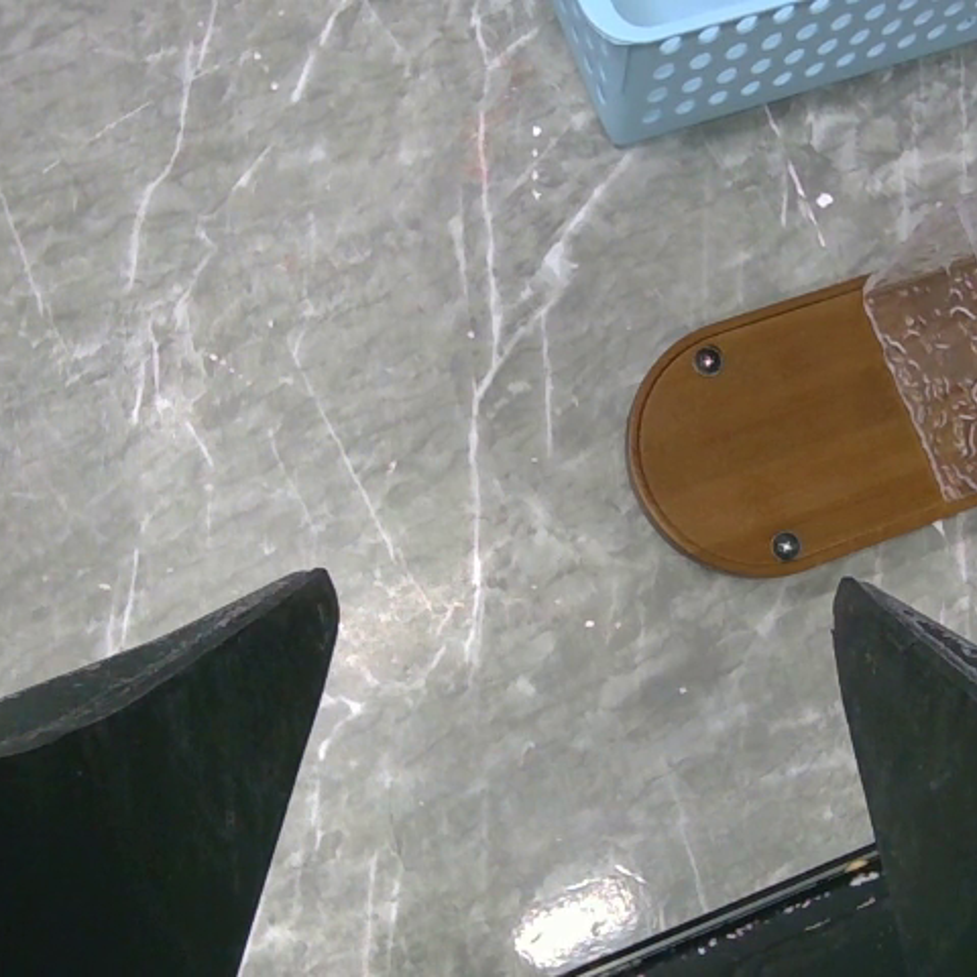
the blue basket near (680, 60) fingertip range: 24.5 centimeters
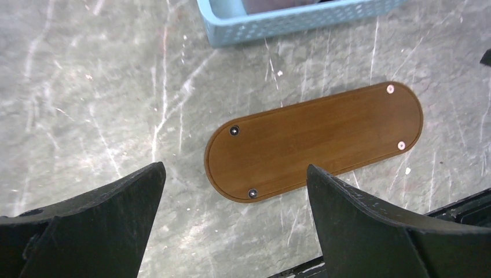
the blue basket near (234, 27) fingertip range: 16.9 centimeters
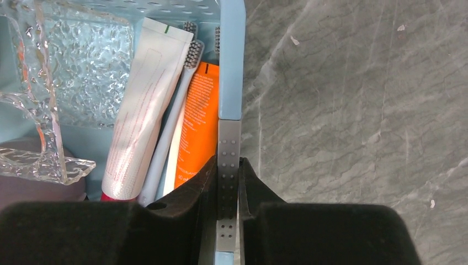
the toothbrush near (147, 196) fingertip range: 10.1 centimeters
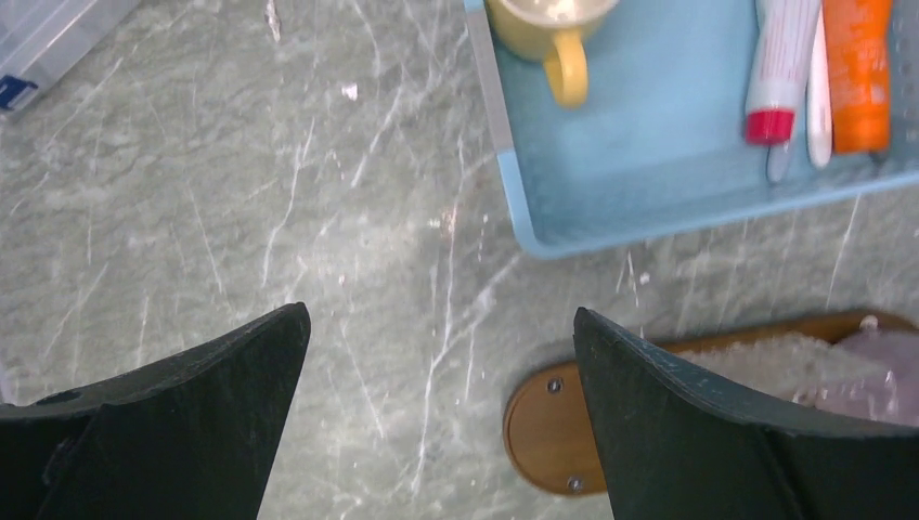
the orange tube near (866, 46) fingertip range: 35.1 centimeters
